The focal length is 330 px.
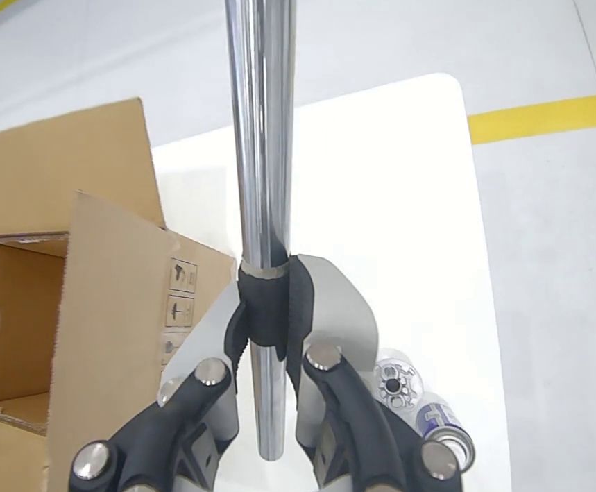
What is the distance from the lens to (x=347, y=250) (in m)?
0.442

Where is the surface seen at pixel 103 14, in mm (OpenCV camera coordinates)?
(-1015, -1207, 1695)

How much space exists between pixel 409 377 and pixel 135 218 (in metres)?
0.306

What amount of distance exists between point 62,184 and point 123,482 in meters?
0.387

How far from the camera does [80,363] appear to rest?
223 millimetres

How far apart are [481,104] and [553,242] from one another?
47.2 centimetres

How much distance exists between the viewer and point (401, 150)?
44.7 cm

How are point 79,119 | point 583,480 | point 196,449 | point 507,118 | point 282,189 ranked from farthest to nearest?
point 507,118 → point 583,480 → point 79,119 → point 282,189 → point 196,449

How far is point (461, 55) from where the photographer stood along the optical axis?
112.4 cm

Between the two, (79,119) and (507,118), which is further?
(507,118)

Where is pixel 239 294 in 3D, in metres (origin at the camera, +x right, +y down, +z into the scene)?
(-0.021, 0.019, 0.119)

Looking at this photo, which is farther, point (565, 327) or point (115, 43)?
point (115, 43)

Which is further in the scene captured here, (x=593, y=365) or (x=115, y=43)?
(x=115, y=43)

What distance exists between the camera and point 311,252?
45.5 centimetres

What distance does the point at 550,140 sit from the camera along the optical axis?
994 mm

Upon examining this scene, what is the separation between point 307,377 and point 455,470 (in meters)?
0.036

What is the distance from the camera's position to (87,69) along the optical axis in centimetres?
164.0

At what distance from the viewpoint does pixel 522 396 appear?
2.838ft

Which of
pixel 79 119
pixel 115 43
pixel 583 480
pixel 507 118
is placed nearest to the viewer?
pixel 79 119

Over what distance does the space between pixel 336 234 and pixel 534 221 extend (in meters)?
0.801

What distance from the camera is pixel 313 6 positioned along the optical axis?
52.25 inches

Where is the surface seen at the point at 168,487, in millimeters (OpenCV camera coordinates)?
(-24, 45, 57)

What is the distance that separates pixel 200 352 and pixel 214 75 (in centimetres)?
153.3
